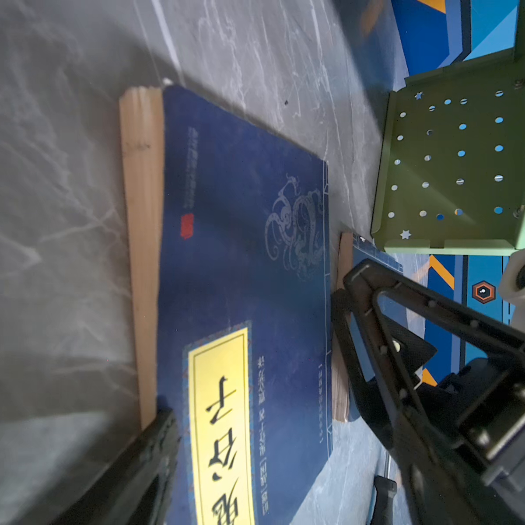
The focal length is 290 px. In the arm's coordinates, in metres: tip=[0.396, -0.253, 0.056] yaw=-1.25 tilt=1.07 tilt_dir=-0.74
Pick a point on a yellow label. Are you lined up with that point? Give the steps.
Yellow label: pixel (218, 362)
Where the gripper would land if it went straight down: (217, 402)
Offset right in the picture: about 0.000 m
Offset up in the picture: about 0.014 m
Picture right, in the arm's axes = (cos(yaw), sin(yaw)) = (cos(-1.25), sin(-1.25)) = (0.315, -0.949)
Picture up, in the arm's axes = (-sin(yaw), cos(yaw)) = (0.949, 0.315)
Move = offset right * picture right + offset up * picture up = 0.000 * (0.315, -0.949) + 0.014 * (0.949, 0.315) = (0.013, 0.004) m
New position = tip + move = (0.396, -0.253) + (0.013, 0.004) = (0.409, -0.249) m
Distance to move = sqrt(0.013^2 + 0.004^2) = 0.014 m
Lined up (within 0.02 m)? 0.014 < 0.02, so yes
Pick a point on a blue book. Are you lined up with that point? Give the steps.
Blue book: pixel (244, 272)
Where the gripper would land if it went straight down: (217, 402)
Offset right in the picture: about 0.016 m
Offset up in the picture: about 0.044 m
Picture right, in the arm's axes = (cos(yaw), sin(yaw)) = (cos(-1.25), sin(-1.25)) = (0.315, -0.949)
Picture up, in the arm's axes = (-sin(yaw), cos(yaw)) = (0.949, 0.315)
Move = offset right * picture right + offset up * picture up = 0.016 * (0.315, -0.949) + 0.044 * (0.949, 0.315) = (0.047, -0.001) m
New position = tip + move = (0.396, -0.253) + (0.047, -0.001) = (0.443, -0.254) m
Distance to move = sqrt(0.047^2 + (-0.001)^2) = 0.047 m
Lined up (within 0.02 m)? 0.047 >= 0.02, so no
